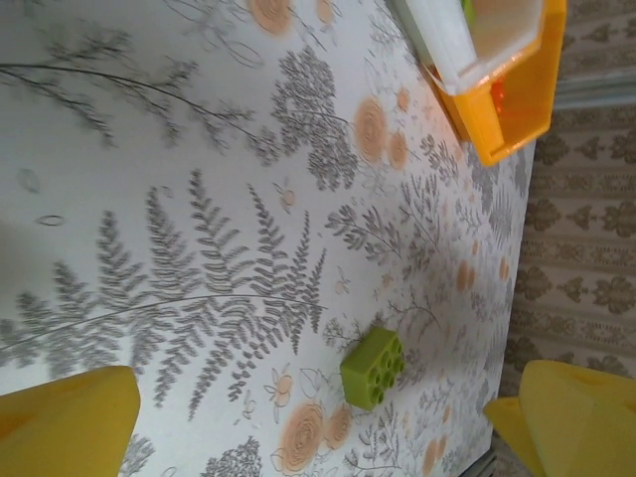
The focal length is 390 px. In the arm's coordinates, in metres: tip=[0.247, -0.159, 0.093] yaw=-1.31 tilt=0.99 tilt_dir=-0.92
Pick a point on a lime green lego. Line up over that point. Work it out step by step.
Lime green lego: at (370, 370)
Where the gripper would land: (146, 319)
Error right in the picture ≈ 0.133 m
Error up in the picture ≈ -0.068 m
Picture right, in the arm's axes = (cos(yaw), sin(yaw)) = (cos(-1.31), sin(-1.31)) = (0.258, -0.966)
Picture up, in the arm's axes = (-sin(yaw), cos(yaw)) = (0.966, 0.258)
Move = error right * picture right + error up * picture up = 0.133 * (0.258, -0.966) + (-0.068) * (0.966, 0.258) = (-0.031, -0.146) m
Goal = tip + move = (0.247, -0.159) + (-0.031, -0.146) = (0.216, -0.305) m
Length of the move = sqrt((-0.031)^2 + (-0.146)^2) = 0.149 m
Lined up to begin with (within 0.02 m)? 0.149 >= 0.02, so no
